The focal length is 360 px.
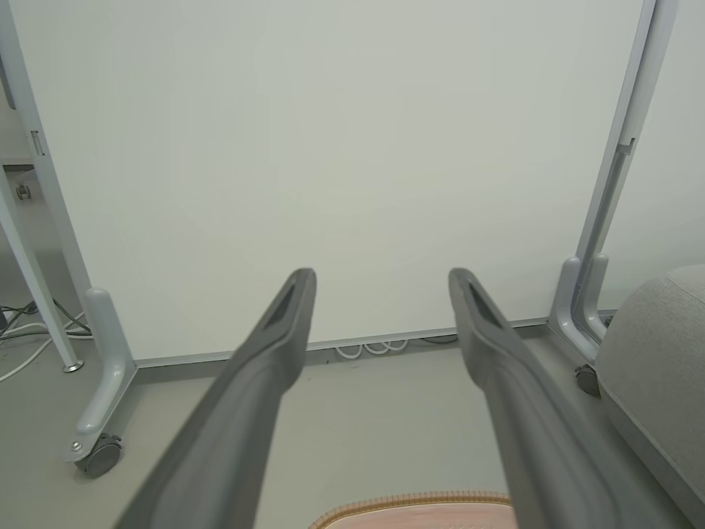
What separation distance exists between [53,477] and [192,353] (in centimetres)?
27.6

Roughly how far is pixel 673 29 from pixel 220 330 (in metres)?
1.018

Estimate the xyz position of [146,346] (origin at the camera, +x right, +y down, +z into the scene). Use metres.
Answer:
(-0.396, 0.158, 0.740)

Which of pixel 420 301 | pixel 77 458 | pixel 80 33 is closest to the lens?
pixel 80 33

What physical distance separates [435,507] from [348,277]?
413 millimetres

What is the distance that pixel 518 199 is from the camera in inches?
26.68

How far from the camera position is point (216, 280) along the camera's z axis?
0.690 meters

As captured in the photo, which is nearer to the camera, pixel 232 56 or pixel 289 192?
pixel 232 56

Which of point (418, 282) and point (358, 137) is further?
point (418, 282)

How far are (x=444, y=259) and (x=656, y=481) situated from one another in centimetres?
52.5

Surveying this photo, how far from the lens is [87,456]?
1.954 feet

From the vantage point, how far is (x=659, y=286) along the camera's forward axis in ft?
1.640

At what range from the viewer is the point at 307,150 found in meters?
0.598

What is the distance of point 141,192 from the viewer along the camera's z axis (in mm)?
605

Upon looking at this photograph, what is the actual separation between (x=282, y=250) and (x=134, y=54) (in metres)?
0.359

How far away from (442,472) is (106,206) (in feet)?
2.298

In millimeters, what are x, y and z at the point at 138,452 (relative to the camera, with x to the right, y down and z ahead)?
(-367, 325, 658)

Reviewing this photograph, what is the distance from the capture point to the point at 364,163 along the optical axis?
617 mm

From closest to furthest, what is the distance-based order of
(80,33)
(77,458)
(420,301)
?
1. (80,33)
2. (77,458)
3. (420,301)

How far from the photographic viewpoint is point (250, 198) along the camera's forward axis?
625 mm

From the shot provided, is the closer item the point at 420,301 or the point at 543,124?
the point at 543,124

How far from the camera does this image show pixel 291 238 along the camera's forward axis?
0.668m

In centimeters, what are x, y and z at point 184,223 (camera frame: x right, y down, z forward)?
(-28.1, -6.9, 63.6)
